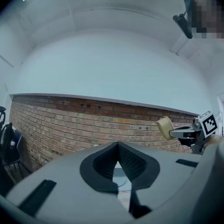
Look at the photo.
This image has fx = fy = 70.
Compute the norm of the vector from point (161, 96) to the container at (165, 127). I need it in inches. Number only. 20
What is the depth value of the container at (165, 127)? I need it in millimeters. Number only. 232
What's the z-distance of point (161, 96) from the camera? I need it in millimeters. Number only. 583
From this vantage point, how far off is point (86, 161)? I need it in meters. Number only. 0.06
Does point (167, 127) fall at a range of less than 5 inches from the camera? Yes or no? no
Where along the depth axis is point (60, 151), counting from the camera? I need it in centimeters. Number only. 59
